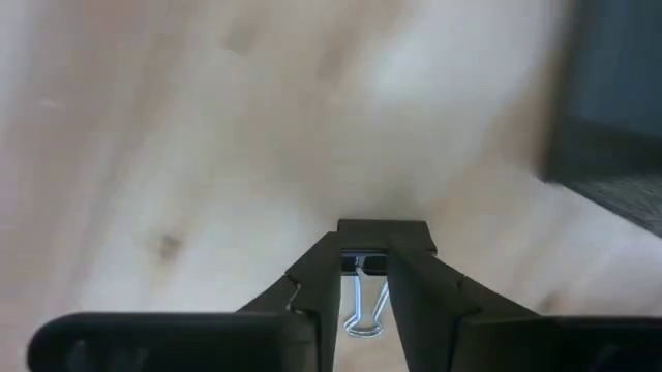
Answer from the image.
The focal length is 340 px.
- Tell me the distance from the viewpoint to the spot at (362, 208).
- 11.2 centimetres
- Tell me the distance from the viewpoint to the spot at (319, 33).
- 9.0 centimetres
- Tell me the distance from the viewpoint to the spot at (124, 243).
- 11.1 centimetres
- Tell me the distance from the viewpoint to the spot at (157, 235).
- 11.1 centimetres
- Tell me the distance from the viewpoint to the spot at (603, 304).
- 14.1 centimetres
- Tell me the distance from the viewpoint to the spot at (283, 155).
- 10.3 centimetres
